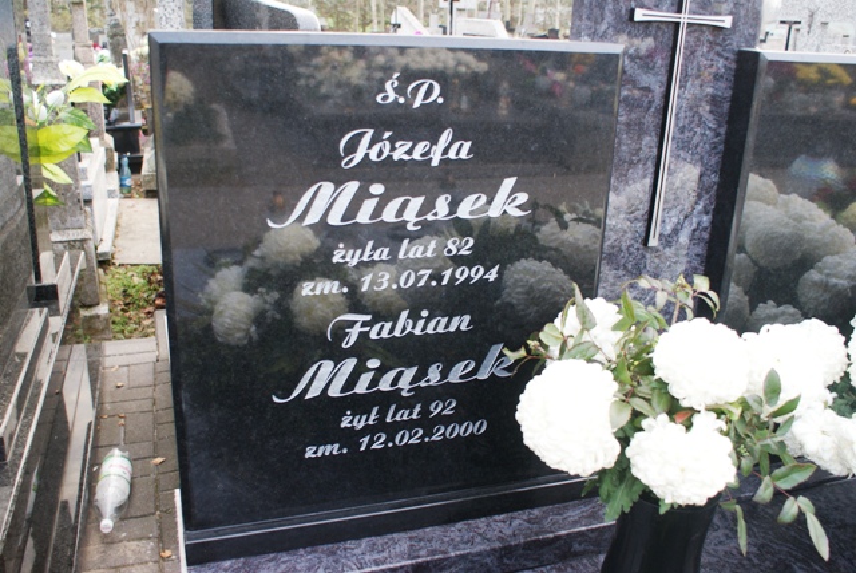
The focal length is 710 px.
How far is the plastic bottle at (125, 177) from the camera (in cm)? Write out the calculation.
Edges: (124, 153), (126, 195)
Physical size ≈ 31.8 cm
Size in pixels = sqrt((126 - 124)^2 + (195 - 153)^2) = 42 px
Depth = focal length * physical size / size in pixels = 710 * 31.8 / 42 = 537.6 cm
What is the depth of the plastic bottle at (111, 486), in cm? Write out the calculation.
Edges: (119, 448), (104, 534)
Physical size ≈ 25.6 cm
Size in pixels = sqrt((119 - 104)^2 + (534 - 448)^2) = 87 px
Depth = focal length * physical size / size in pixels = 710 * 25.6 / 87 = 208.9 cm
